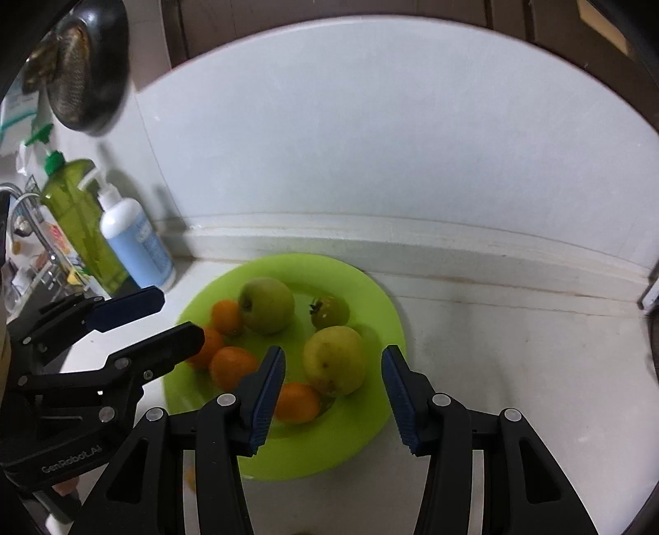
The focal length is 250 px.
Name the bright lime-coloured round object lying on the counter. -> A green plate
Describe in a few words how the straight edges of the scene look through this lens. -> Curved by wide-angle distortion
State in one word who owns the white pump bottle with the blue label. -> Unknown
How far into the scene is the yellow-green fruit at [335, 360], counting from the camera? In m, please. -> ~0.155 m
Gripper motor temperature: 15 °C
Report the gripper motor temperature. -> 15 °C
